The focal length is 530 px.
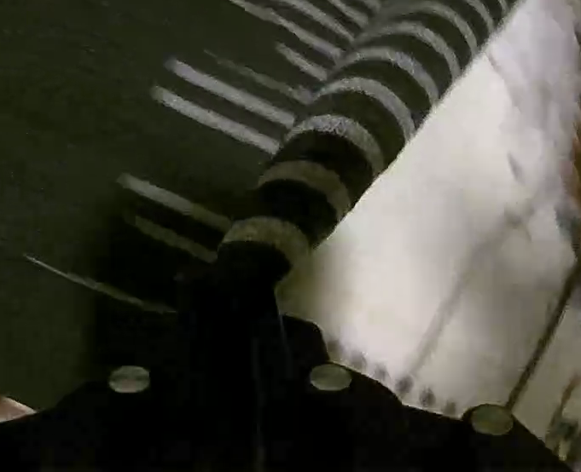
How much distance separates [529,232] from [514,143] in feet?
0.206

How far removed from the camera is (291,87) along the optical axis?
0.895 ft

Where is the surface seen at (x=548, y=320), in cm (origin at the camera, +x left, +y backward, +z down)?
(-18.6, -34.6, 6.7)

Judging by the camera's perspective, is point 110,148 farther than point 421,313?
No

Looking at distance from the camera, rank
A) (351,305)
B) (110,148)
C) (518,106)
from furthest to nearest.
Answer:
(518,106) > (351,305) > (110,148)

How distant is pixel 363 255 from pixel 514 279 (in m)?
0.122

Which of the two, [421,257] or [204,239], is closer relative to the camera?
[204,239]

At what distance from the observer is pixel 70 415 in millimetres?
75

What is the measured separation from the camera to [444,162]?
0.318 meters

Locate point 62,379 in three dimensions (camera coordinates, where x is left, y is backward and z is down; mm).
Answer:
(101, -219, 70)

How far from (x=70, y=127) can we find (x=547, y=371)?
349 millimetres

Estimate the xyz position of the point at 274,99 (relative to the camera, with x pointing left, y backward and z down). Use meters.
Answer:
(0.008, -0.268, -0.071)

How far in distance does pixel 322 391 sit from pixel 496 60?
0.339 meters

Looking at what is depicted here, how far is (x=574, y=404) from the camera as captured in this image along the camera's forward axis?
35.7cm

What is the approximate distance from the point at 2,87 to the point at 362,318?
22.0cm

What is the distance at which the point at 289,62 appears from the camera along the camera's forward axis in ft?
0.897

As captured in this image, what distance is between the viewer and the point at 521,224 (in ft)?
1.115

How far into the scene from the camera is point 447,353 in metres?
0.307

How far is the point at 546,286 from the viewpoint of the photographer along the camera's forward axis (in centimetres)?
34.7

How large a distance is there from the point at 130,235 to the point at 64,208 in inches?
1.31

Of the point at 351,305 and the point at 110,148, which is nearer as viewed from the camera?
the point at 110,148

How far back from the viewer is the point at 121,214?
0.766ft

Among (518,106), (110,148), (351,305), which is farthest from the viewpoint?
(518,106)
